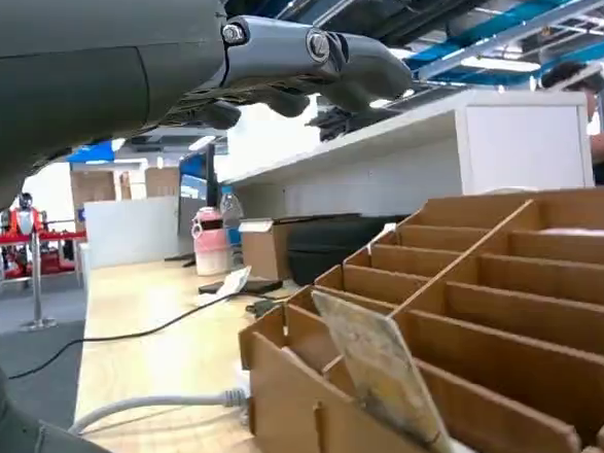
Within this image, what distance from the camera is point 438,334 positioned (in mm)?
170

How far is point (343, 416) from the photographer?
16.1 cm

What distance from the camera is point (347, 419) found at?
15.7 centimetres

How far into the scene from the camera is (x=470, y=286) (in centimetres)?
18.5

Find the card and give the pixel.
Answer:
(381, 368)

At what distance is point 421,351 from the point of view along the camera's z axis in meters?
0.178

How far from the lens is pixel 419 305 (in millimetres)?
186
